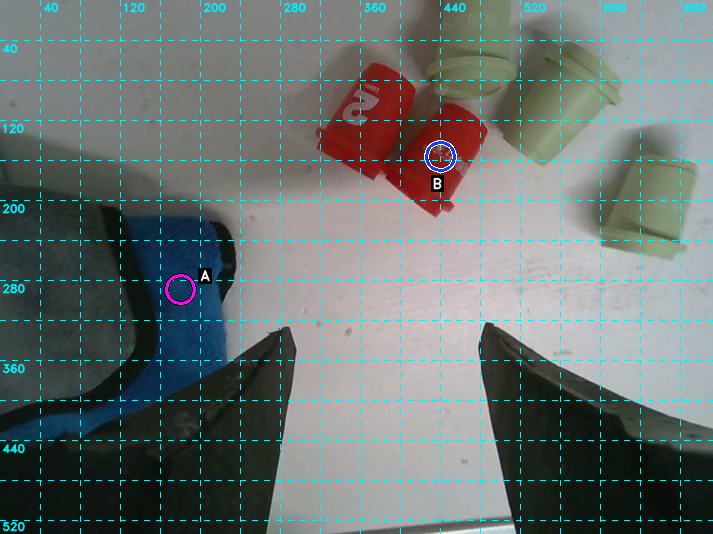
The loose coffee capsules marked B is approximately 3 cm in width.
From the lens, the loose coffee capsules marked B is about 19 cm away.
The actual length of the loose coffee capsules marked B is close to 4 cm.
